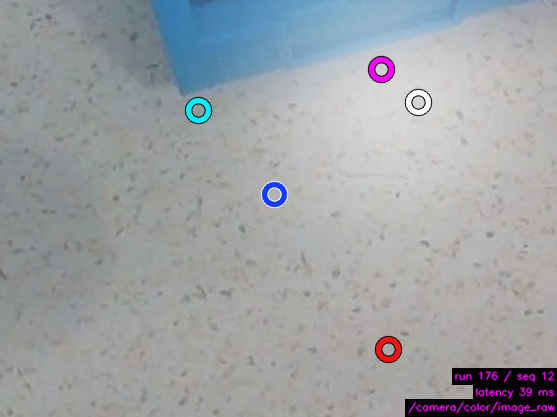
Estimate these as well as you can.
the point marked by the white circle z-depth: 34.0 cm
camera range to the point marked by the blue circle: 32.9 cm
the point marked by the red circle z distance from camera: 30.4 cm
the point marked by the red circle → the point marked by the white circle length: 10.3 cm
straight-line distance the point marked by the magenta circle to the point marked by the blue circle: 7.0 cm
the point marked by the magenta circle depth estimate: 34.6 cm
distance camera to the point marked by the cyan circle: 34.4 cm
